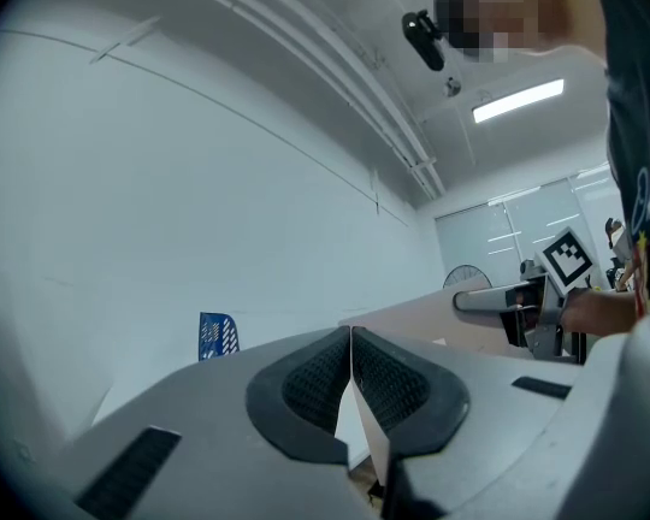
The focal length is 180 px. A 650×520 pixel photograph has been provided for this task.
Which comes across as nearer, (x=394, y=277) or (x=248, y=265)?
(x=248, y=265)

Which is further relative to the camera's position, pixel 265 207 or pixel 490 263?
pixel 490 263

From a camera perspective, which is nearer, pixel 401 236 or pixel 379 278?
pixel 379 278

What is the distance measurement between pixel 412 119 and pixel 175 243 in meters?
2.639

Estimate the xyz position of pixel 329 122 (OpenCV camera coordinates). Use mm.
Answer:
(15, -1357, 1504)

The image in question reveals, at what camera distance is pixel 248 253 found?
837 millimetres

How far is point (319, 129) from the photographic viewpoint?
140.9 cm

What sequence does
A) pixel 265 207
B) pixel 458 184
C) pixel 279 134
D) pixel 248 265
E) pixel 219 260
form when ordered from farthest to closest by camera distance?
pixel 458 184, pixel 279 134, pixel 265 207, pixel 248 265, pixel 219 260

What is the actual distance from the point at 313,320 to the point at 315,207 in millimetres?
715

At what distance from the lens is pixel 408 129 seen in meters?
1.421

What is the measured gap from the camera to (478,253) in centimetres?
203.9

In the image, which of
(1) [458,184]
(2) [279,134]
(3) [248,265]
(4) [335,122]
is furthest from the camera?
(1) [458,184]

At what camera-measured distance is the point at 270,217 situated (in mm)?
941

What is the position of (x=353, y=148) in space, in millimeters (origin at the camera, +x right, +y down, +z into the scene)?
(283, -1181, 1698)

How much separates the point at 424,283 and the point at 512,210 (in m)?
1.689

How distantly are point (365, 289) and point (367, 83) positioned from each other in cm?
166.9

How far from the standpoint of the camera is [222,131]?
78.0cm

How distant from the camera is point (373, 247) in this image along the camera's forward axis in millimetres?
1597

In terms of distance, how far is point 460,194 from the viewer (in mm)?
2261

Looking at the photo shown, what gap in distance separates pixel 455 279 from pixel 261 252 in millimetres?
1886

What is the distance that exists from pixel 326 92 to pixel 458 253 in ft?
9.016

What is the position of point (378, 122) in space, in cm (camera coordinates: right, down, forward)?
(48.3, -129.8, 138.0)

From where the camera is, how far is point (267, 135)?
3.209 feet
